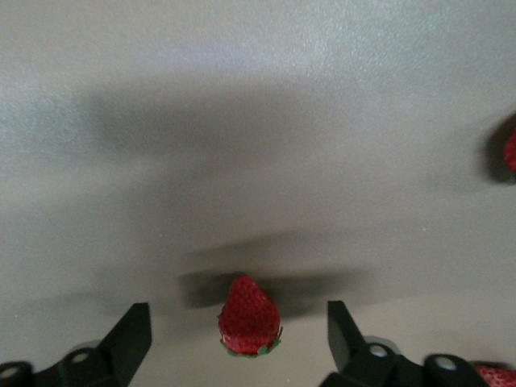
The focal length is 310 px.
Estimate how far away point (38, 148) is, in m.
0.136
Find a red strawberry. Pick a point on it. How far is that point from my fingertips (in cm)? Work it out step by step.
Where the fingertips would meet: pixel (239, 308), depth: about 16.4 cm
Red strawberry: pixel (250, 317), depth: about 14.9 cm
Ahead = object depth - fingertip depth = 14.9 - 16.4 = -1.5 cm
Right of the fingertips: about 0.6 cm
Down from the fingertips: about -0.1 cm
Total distance = sqrt(ahead^2 + right^2 + down^2) = sqrt((-1.5)^2 + 0.6^2 + (-0.1)^2) = 1.6 cm
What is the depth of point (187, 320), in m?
0.168
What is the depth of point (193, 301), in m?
0.164
